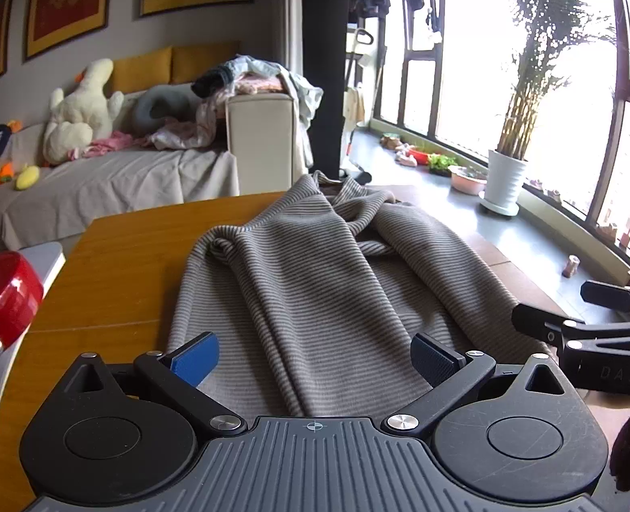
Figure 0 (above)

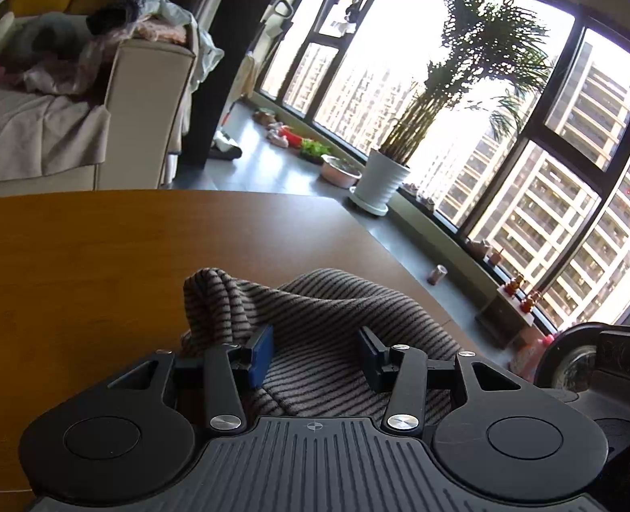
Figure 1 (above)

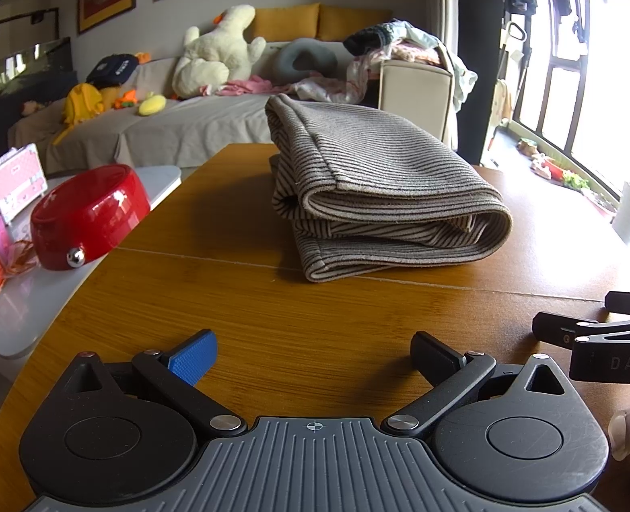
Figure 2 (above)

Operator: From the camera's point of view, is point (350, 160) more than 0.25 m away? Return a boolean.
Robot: False
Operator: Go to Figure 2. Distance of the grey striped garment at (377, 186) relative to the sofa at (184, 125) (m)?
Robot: 1.111
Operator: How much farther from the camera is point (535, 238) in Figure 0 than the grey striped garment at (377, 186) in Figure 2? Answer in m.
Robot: 1.368
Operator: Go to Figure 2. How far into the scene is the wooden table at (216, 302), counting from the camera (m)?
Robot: 0.175
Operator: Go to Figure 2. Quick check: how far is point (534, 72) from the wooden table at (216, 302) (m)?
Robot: 4.269
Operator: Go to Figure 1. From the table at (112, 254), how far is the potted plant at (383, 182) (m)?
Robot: 1.881
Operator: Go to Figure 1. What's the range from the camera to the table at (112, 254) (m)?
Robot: 0.197
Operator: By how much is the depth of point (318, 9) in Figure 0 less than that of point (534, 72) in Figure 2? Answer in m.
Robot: 1.301
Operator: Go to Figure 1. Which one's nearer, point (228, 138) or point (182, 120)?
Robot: point (182, 120)
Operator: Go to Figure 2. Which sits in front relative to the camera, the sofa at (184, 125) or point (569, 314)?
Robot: point (569, 314)
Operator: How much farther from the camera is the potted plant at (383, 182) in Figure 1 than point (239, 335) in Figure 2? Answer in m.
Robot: 1.751
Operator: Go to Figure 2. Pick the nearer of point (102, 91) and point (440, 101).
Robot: point (440, 101)
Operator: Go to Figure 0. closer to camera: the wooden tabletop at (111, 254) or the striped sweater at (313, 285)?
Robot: striped sweater
